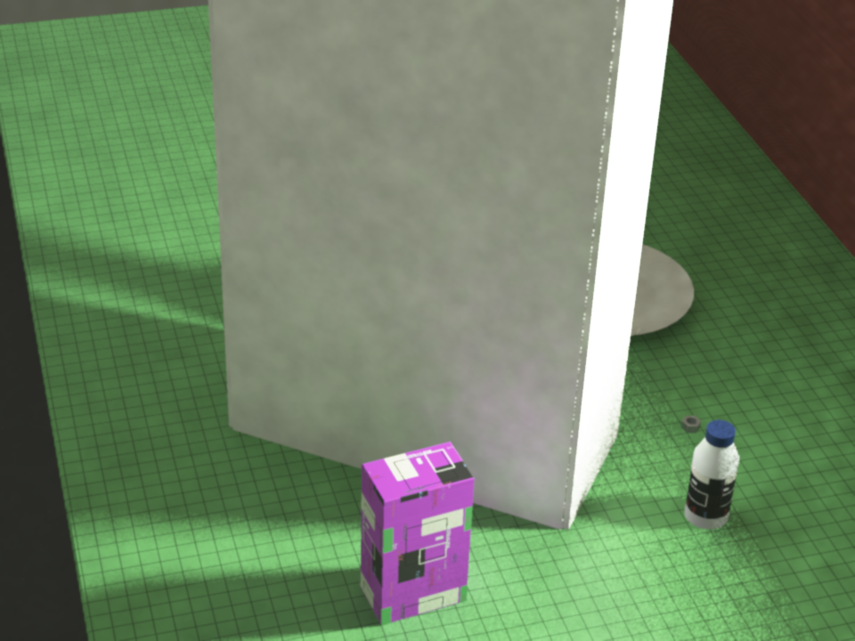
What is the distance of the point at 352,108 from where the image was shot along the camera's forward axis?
1.62 m

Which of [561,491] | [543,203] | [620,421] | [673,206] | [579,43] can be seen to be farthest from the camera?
[673,206]

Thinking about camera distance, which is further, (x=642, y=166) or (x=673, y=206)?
(x=673, y=206)

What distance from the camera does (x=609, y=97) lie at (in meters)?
1.51

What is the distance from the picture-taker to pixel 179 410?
6.412 feet

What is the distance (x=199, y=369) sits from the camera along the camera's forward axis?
79.41 inches

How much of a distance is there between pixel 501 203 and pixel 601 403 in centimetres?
30.1

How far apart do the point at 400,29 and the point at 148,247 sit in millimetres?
771

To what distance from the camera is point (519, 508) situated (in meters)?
1.82

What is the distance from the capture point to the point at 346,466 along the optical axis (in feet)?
6.18

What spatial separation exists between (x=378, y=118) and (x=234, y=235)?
24.1 centimetres

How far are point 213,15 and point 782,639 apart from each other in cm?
83.1

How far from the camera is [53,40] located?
268.2 cm

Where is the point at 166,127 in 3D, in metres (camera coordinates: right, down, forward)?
(-0.380, -0.280, 2.473)

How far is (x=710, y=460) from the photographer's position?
1773 millimetres

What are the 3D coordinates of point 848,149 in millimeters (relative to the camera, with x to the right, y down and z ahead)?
(552, -225, 2229)

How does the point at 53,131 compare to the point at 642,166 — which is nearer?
the point at 642,166
